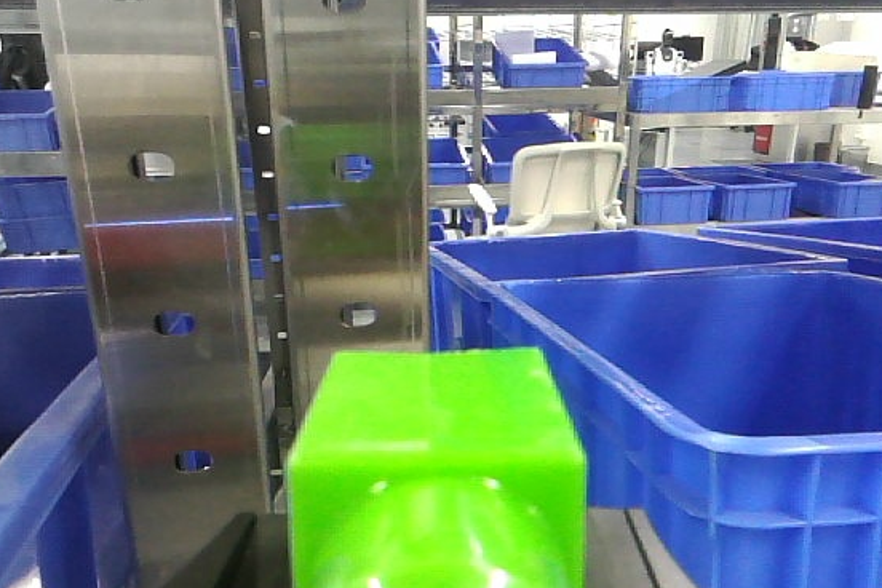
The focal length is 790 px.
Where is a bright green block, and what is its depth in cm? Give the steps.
Position in the image: (437, 488)
Endpoints: (291, 552), (584, 552)
Size in the image = 584 - 291 = 293 px
Actual size ~ 3.2 cm
Distance from the camera = focal length * actual size / size in the image = 790 * 3.2 / 293 = 8.6 cm
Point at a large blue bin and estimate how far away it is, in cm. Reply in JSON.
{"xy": [732, 360], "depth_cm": 67.8}
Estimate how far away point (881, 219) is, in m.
1.147
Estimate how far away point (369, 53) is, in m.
0.228
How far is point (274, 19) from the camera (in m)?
0.223
